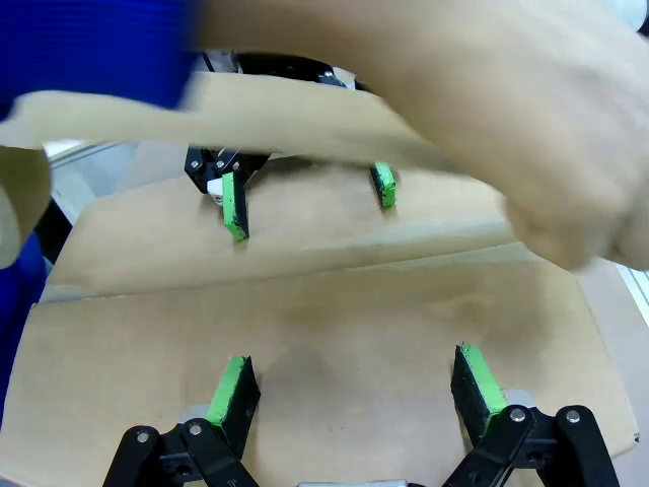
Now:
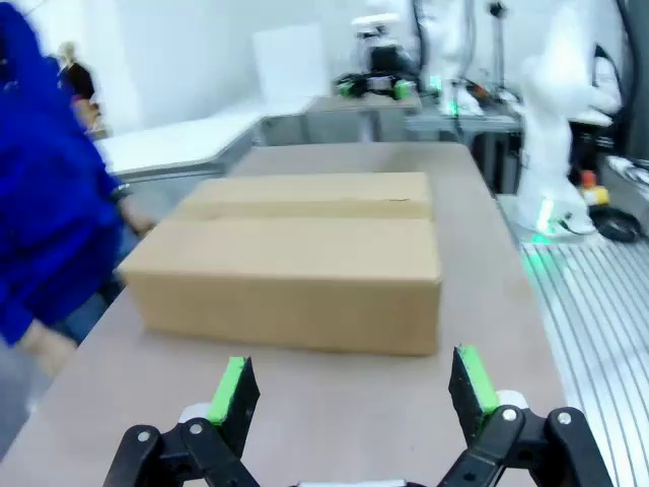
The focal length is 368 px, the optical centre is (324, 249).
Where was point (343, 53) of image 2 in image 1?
out of view
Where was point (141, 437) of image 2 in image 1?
on the gripper
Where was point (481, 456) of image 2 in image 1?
on the gripper
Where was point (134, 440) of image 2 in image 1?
on the gripper
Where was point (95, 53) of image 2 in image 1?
out of view
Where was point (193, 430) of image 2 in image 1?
on the gripper
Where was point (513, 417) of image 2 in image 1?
on the gripper
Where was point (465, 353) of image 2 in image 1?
on the gripper
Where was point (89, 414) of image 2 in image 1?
out of view
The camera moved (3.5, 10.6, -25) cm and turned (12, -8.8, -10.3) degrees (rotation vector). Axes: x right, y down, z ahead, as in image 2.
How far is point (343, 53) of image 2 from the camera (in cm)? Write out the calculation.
Match in image 1: out of view, so can't triangulate
Depth ≈ 267.7 cm
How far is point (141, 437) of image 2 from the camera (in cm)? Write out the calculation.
Match in image 1: it moves with the camera, so can't triangulate
Depth ≈ 9.0 cm
